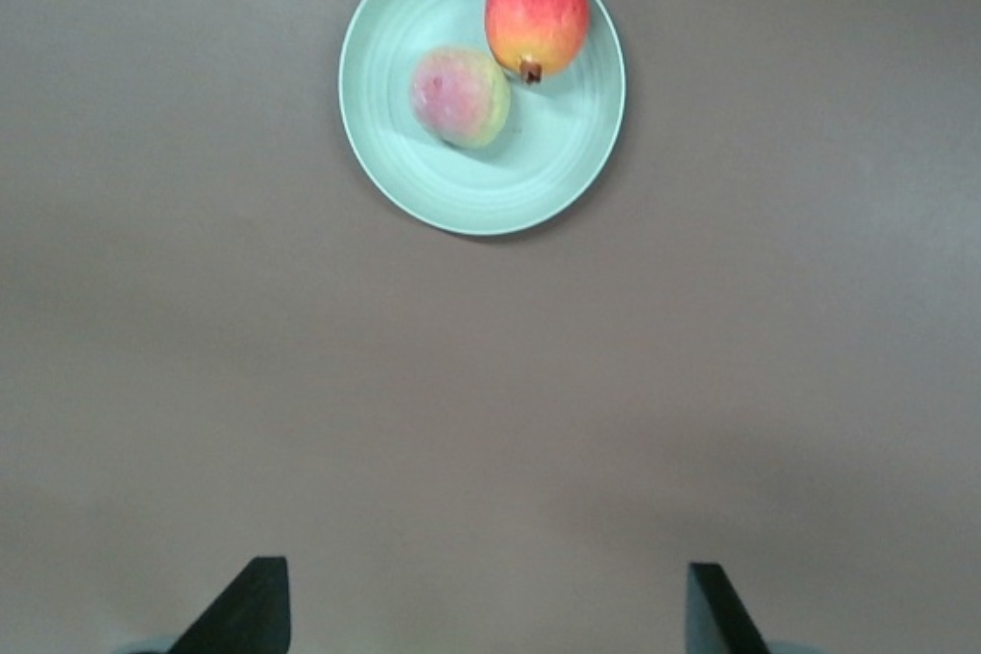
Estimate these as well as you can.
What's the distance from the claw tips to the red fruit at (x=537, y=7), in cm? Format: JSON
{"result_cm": 42.0}

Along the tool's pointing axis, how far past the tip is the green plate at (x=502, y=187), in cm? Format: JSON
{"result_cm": 41.5}

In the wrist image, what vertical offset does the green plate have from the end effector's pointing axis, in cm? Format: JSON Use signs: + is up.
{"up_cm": 13.0}

